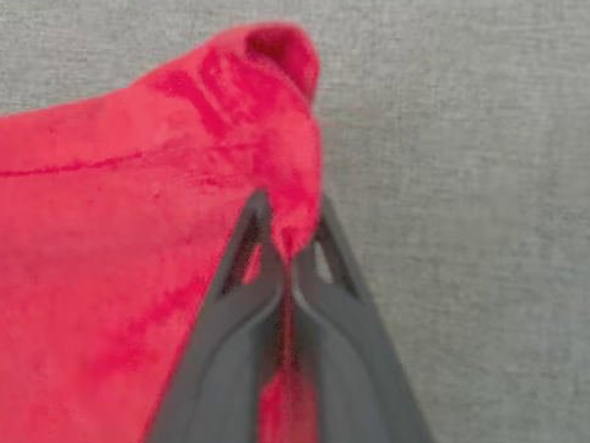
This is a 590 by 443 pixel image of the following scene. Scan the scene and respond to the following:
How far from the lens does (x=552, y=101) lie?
0.596 ft

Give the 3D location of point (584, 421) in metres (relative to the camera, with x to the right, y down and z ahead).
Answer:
(0.078, 0.054, 0.167)

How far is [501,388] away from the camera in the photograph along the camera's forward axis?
0.170 m

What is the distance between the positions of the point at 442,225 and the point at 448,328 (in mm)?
30

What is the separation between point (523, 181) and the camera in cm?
17.8

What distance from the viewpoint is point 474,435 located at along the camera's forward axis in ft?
0.556

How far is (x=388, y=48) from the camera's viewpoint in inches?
7.53

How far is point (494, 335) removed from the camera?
17.2 centimetres

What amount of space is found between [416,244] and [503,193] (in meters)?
0.030

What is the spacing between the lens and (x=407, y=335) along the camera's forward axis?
175 millimetres

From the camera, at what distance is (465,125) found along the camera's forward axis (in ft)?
0.601

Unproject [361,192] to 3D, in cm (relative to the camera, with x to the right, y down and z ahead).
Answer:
(2.0, -0.9, 18.3)

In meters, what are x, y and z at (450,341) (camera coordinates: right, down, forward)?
(0.044, 0.034, 0.173)

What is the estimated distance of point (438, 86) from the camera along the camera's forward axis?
18.7 cm
